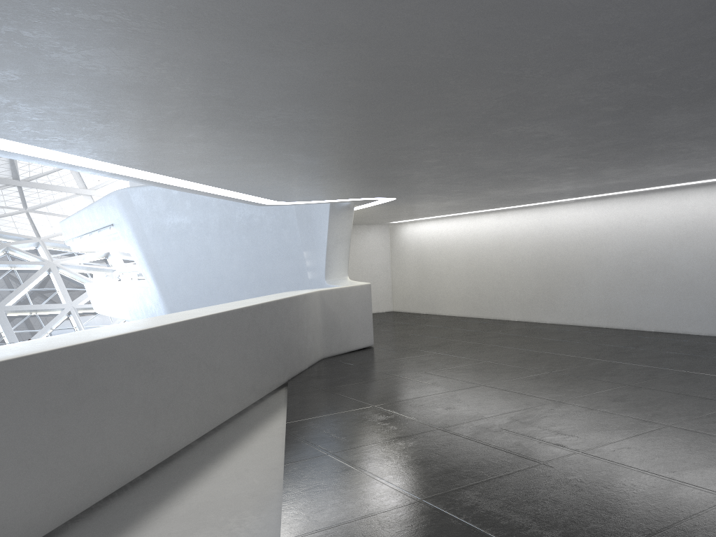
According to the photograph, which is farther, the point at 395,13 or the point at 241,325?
the point at 241,325

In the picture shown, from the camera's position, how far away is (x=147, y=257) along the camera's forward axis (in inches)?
990

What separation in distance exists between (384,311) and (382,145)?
19.4m

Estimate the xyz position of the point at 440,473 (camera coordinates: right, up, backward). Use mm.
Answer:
(898, -2243, -6777)

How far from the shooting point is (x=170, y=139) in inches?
271

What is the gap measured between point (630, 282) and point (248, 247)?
12.5 m

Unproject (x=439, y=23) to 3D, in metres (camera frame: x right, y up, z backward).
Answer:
(0.54, 1.61, -4.09)

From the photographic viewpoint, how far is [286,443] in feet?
26.8

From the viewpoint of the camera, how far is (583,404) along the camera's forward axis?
9.49m

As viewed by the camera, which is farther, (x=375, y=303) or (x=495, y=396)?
(x=375, y=303)

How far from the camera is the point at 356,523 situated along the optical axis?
5.61 m

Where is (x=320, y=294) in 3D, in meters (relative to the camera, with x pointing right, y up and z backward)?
(-0.91, -0.62, -15.08)

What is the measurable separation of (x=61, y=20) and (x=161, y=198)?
21737 millimetres

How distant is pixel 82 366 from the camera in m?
6.32

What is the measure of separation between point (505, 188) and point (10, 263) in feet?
146

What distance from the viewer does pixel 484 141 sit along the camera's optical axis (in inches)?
337

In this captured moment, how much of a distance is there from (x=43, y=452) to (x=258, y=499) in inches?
85.0

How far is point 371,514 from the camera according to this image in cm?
577

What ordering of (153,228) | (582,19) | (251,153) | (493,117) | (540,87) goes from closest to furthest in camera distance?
(582,19), (540,87), (493,117), (251,153), (153,228)

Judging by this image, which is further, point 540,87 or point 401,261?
point 401,261

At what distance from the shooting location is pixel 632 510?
5.61 metres

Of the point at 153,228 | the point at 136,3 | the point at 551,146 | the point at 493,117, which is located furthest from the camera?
the point at 153,228

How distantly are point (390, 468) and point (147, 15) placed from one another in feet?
17.4
